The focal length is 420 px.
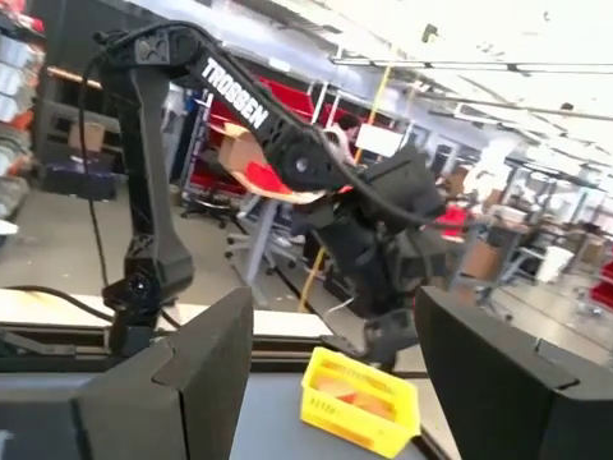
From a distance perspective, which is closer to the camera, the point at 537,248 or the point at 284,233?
the point at 284,233

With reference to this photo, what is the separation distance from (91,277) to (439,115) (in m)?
4.354

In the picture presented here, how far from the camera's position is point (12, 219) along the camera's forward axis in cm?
258.9

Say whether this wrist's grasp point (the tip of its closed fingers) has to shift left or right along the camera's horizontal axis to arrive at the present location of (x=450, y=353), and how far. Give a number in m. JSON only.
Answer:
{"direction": "right", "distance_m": 0.023}

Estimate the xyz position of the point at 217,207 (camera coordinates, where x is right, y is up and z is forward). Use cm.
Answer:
(-84.7, 21.2, 391.0)

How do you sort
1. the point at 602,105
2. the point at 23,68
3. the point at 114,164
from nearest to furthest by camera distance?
the point at 23,68
the point at 114,164
the point at 602,105

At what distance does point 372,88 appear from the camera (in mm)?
5050

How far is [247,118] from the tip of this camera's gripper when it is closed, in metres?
0.343

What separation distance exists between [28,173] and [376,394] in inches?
136.96

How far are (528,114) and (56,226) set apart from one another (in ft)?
16.562

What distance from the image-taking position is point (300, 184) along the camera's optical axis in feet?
1.322

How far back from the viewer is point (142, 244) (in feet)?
1.562

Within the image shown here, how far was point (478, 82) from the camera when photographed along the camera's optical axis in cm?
491.1

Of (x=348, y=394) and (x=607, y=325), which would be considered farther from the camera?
(x=607, y=325)

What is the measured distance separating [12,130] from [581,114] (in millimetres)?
5417

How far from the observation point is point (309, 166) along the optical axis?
39.5cm

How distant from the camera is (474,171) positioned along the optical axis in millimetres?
3377

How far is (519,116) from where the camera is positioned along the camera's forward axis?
4.982 metres

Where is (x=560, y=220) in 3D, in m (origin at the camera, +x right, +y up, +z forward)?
(3.039, 0.114, 5.024)

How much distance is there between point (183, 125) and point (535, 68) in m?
3.577

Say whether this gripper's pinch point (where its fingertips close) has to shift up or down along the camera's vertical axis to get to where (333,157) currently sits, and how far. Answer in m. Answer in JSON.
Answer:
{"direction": "up", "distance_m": 0.086}

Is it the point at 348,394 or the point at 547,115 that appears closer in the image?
the point at 348,394

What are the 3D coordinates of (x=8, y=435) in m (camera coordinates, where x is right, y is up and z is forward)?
(-0.026, -0.018, 0.034)

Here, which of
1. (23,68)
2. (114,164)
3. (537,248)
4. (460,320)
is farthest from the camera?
(537,248)

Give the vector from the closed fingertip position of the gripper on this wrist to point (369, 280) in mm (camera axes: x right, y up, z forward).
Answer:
(56, -32, 312)

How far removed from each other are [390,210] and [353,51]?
4838mm

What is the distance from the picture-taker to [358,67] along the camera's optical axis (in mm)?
4892
